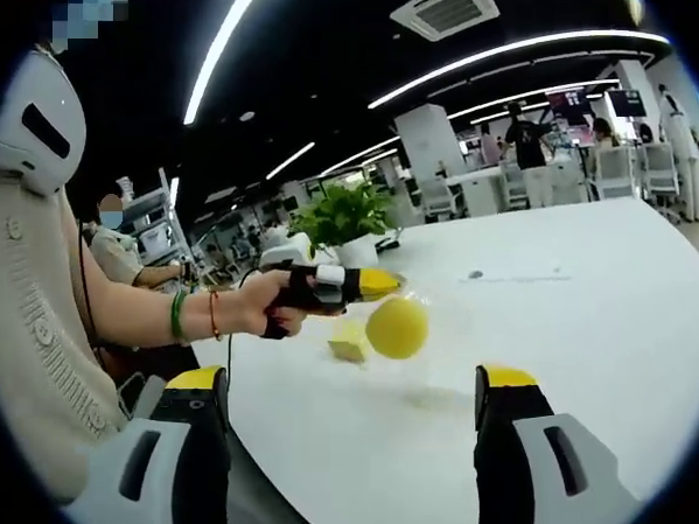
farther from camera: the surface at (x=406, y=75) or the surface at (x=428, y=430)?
The surface at (x=406, y=75).

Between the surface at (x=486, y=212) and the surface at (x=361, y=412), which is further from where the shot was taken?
The surface at (x=486, y=212).

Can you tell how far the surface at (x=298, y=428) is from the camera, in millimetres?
315 millimeters.

